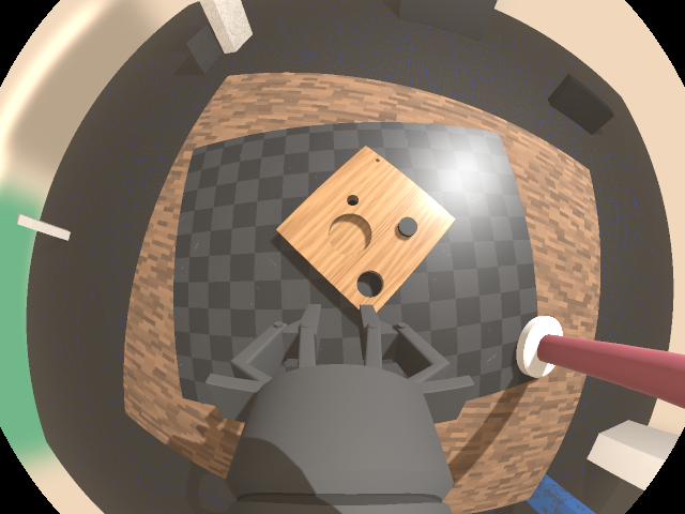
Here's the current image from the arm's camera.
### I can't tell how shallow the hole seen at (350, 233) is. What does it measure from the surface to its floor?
Approximately 1.1 cm.

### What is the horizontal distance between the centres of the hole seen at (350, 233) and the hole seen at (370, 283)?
Approximately 6.1 cm.

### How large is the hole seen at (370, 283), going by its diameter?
Approximately 3.0 cm.

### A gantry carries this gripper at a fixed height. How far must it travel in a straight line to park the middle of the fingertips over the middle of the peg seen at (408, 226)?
Approximately 11.8 cm.

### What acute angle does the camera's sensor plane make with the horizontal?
Approximately 10 deg.

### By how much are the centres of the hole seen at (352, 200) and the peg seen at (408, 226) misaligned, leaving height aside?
Approximately 7.2 cm.

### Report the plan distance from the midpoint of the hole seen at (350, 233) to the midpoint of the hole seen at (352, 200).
Approximately 4.2 cm.

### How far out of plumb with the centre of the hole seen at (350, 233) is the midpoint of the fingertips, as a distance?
Approximately 8.5 cm.

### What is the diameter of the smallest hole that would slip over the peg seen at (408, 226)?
Approximately 2.2 cm.

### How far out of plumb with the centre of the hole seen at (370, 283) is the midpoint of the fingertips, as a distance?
Approximately 4.0 cm.

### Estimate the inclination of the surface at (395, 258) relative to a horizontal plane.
Approximately 0 deg.

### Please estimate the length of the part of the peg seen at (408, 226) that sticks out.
Approximately 0.7 cm.

